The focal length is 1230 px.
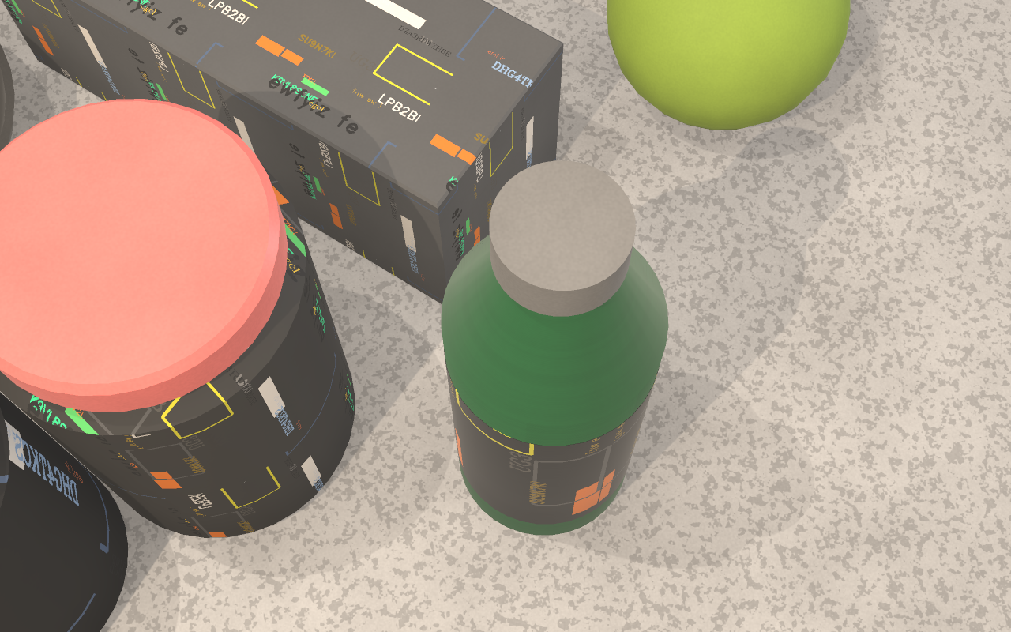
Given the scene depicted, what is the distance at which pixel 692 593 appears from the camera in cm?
37.8

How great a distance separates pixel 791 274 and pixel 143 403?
23.3 centimetres

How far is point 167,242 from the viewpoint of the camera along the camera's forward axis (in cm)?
28.1

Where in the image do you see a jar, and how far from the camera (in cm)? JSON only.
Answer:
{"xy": [168, 317], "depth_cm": 27.4}

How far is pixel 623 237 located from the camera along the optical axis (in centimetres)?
24.9

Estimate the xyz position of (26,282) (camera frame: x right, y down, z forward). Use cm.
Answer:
(-10.8, -0.8, 27.7)

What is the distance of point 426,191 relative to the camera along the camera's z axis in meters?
0.351

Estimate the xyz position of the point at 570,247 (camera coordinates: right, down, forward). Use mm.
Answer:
(13, -14, 248)

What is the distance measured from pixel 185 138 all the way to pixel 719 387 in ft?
0.644

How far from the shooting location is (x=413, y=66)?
1.206 feet

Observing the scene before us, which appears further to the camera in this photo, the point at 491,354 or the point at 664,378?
the point at 664,378

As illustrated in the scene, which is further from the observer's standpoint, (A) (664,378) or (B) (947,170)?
(B) (947,170)

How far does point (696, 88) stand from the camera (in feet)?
1.300

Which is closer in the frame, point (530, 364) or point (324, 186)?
point (530, 364)

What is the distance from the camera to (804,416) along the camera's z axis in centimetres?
40.0

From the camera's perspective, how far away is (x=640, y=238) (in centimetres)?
42.6

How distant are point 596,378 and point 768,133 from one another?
20.0 cm

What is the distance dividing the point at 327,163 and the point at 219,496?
10.4 centimetres
